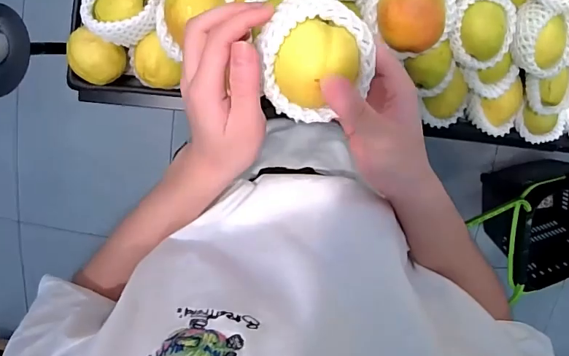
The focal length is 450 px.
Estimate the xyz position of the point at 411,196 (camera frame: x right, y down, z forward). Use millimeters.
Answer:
(107, 17, 370)

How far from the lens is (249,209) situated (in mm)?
410

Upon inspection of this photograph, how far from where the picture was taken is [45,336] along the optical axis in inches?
10.84

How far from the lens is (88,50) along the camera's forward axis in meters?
0.46

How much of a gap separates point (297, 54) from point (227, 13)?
59 mm

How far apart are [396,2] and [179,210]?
27.5 cm

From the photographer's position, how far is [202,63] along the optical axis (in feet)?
1.01

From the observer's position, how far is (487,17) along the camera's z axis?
416 millimetres

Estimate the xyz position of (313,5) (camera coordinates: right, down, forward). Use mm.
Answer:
(22, -121, 302)

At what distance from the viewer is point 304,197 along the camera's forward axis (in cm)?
41.2

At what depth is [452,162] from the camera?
4.546 ft

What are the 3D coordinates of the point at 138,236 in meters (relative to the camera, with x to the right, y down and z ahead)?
(-0.130, 0.054, 0.388)

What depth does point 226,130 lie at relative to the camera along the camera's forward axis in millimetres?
328

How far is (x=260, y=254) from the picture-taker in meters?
0.36
